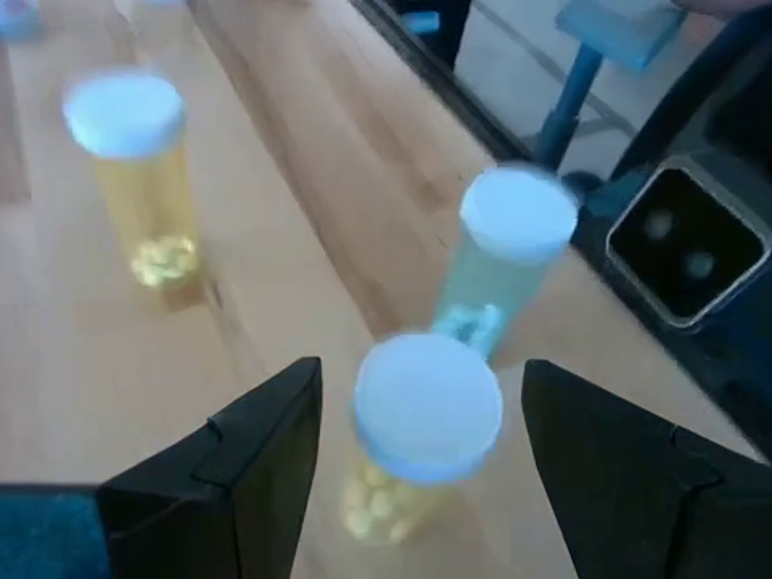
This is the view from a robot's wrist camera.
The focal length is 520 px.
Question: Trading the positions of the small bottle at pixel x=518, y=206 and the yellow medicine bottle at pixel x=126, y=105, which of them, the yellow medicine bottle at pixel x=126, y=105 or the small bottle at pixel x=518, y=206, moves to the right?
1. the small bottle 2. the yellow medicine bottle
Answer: 2

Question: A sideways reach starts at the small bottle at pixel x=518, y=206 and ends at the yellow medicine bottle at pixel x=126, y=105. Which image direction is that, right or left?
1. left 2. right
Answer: 1

